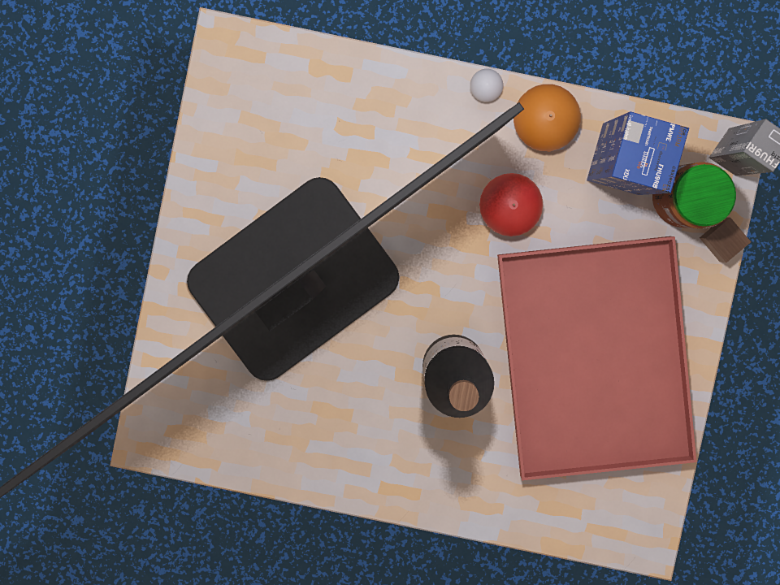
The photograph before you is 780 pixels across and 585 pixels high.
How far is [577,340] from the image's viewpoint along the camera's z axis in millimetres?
1786

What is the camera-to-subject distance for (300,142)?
1.78 meters

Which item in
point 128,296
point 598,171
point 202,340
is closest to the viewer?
point 202,340

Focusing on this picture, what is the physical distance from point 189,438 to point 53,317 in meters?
0.93

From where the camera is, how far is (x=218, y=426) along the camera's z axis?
1799 mm

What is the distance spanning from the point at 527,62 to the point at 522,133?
926mm

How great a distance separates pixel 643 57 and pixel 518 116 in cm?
96.8

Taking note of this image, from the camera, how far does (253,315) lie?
1781 mm

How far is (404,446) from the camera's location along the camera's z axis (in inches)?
70.79

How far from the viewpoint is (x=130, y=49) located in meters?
2.62

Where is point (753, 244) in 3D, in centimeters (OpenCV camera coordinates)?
(65.2, -8.5, 263.2)

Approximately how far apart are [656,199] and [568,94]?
16.5 cm

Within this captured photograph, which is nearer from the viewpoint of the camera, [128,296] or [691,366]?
[691,366]

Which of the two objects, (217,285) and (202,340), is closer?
(202,340)

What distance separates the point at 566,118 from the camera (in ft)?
5.59

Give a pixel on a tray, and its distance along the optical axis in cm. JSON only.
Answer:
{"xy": [597, 357], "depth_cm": 178.7}

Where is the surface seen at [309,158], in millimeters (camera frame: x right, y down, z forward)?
(-97, -163, 1780)

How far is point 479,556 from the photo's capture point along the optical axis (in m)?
2.67

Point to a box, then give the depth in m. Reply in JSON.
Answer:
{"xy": [638, 154], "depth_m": 1.562}
